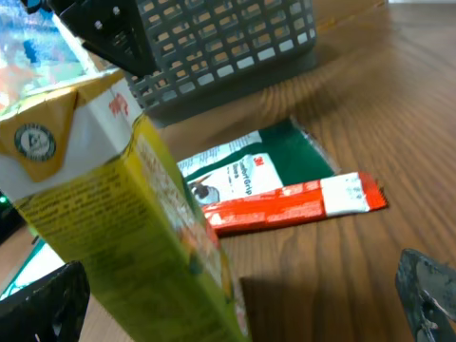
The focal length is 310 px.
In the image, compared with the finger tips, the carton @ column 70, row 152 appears higher.
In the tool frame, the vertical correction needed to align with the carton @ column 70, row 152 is 4 cm up.
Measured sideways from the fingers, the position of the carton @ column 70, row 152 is 4 cm to the left.
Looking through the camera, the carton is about 8 cm away.
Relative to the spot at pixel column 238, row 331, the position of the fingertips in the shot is higher.
